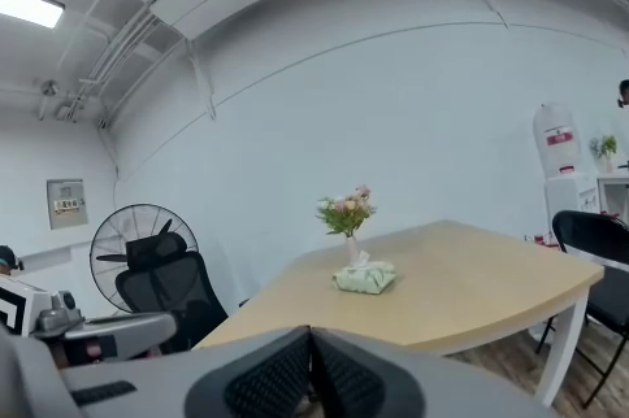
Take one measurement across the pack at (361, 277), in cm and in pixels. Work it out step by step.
True span: about 18.4 cm
Endpoints: (333, 277), (395, 277)
Span in pixels = 395 - 333 = 62 px
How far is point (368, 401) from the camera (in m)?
0.06
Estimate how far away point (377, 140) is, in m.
1.17
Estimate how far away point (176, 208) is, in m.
1.62
